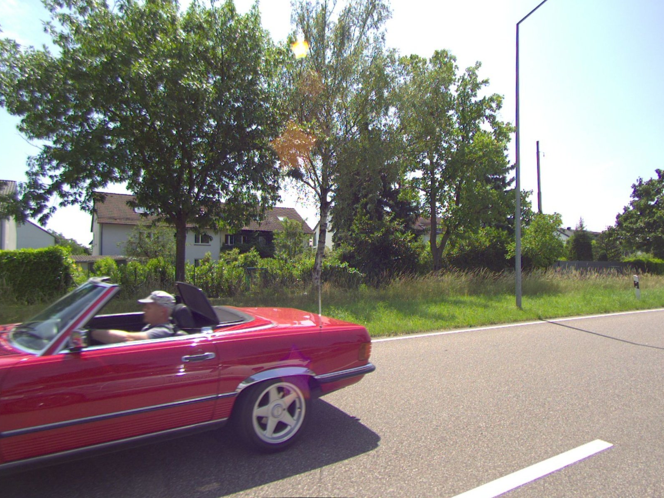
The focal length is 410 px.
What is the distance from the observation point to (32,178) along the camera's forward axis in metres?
10.8

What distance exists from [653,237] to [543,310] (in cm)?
3311

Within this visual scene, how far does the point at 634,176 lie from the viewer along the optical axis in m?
38.0

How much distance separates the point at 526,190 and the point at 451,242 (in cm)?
812

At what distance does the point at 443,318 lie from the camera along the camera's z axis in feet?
30.7

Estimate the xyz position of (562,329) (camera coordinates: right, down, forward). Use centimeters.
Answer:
(491, 165, 897)

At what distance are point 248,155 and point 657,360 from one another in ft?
33.3

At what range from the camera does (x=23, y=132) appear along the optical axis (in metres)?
14.1

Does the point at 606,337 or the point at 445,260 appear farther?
the point at 445,260

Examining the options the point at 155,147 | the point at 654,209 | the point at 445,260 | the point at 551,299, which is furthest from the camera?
the point at 654,209

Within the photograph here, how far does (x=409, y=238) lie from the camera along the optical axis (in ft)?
80.0

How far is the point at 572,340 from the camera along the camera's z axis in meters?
7.73

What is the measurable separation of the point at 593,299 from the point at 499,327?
273 inches

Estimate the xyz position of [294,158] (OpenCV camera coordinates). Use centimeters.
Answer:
(-115, -263, 1232)

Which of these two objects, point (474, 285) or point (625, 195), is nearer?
point (474, 285)

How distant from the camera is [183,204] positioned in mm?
11996

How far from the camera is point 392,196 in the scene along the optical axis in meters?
27.8

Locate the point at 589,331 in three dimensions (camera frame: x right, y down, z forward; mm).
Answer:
(5413, 1665, 8898)

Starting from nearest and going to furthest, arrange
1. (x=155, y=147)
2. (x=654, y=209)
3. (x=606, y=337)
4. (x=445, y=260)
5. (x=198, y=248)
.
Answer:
(x=606, y=337) < (x=155, y=147) < (x=445, y=260) < (x=654, y=209) < (x=198, y=248)

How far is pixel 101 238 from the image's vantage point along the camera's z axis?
39.5 m

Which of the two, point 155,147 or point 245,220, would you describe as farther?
point 245,220

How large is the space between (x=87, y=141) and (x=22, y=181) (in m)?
3.66

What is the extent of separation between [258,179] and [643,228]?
37145 mm
